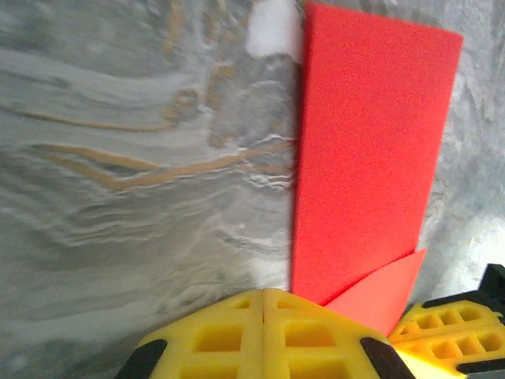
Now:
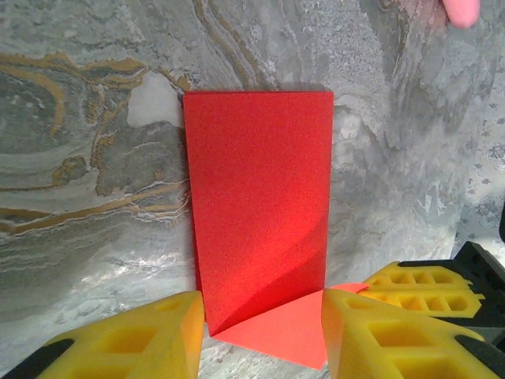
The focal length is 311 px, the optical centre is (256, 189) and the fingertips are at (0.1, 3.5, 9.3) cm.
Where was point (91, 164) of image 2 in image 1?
[205, 102]
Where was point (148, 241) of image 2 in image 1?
[259, 212]
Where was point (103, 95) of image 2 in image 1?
[223, 6]
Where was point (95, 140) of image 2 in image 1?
[211, 70]
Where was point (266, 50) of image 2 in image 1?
out of view
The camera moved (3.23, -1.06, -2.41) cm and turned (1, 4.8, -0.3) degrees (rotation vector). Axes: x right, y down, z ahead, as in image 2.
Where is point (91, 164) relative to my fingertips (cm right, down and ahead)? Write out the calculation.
In image 1: (205, 102)
Lens distortion: small
Corrected for the turn = (205, 102) rotated by (-1, -4.8, 0.3) degrees = (179, 106)
Parallax in x = 179 - 91 = 88 px
Pixels from centre = 179 - 256 = -77 px
Depth = (focal length * move right - pixels from centre * move ahead) / parallax = (311 * 3.23 - (-77) * (-2.41)) / 88 = (1004.53 - 185.57) / 88 = 818.96 / 88 = 9.3 cm
Right of the camera = (x - centre x) * depth / focal length = (91 - 256) * 9.3 / 311 = -4.9 cm
Down from the camera = (y - centre y) * depth / focal length = (164 - 189) * 9.3 / 311 = -0.7 cm
Offset = (right, down, depth) - fingertips = (-4.9, -0.7, 9.3) - (0.1, 3.5, 9.3) = (-5.0, -4.2, 0.0) cm
Would closing now pinch that exact spot? no
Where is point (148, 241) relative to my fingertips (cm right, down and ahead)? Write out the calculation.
In image 1: (259, 212)
Lens distortion: small
Corrected for the turn = (259, 212) rotated by (-1, -4.8, 0.3) degrees = (233, 217)
Parallax in x = 233 - 148 = 85 px
Pixels from centre = 233 - 256 = -23 px
Depth = (focal length * move right - pixels from centre * move ahead) / parallax = (311 * 3.23 - (-23) * (-2.41)) / 85 = (1004.53 - 55.43) / 85 = 949.1 / 85 = 11.2 cm
Right of the camera = (x - centre x) * depth / focal length = (148 - 256) * 11.2 / 311 = -3.9 cm
Down from the camera = (y - centre y) * depth / focal length = (241 - 189) * 11.2 / 311 = 1.9 cm
Offset = (right, down, depth) - fingertips = (-3.9, 1.9, 11.2) - (0.1, 3.5, 9.3) = (-4.0, -1.6, 1.9) cm
Would closing now pinch that exact spot? no
